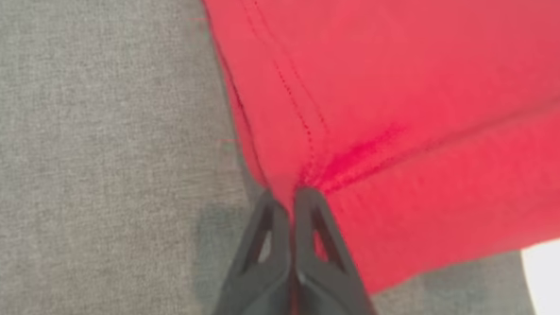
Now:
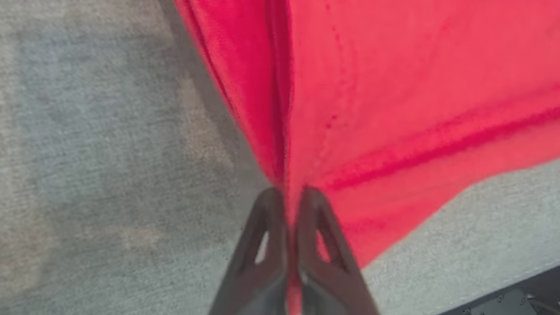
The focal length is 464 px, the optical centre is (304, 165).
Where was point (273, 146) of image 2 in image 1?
moved
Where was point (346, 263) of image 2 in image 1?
on the gripper
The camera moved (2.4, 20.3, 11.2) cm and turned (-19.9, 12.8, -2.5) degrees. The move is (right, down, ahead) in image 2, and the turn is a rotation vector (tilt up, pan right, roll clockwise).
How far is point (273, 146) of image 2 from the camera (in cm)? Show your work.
Same point in image 1: it moved, so can't triangulate
Estimated depth ≈ 12.1 cm
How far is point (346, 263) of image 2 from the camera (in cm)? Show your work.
Same point in image 1: it moves with the camera, so can't triangulate
Estimated depth ≈ 8.2 cm
